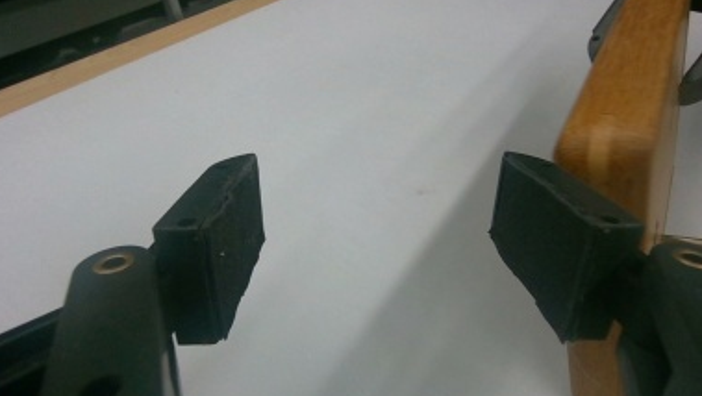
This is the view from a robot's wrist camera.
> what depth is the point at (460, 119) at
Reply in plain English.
In this image, the depth of the point at (460, 119) is roughly 30.5 cm.
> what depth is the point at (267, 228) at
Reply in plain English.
In this image, the depth of the point at (267, 228) is roughly 22.8 cm.
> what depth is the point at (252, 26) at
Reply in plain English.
In this image, the depth of the point at (252, 26) is roughly 44.7 cm.
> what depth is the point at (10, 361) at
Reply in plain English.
In this image, the depth of the point at (10, 361) is roughly 6.3 cm.
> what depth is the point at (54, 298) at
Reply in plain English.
In this image, the depth of the point at (54, 298) is roughly 19.8 cm.
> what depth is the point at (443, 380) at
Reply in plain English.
In this image, the depth of the point at (443, 380) is roughly 16.6 cm.
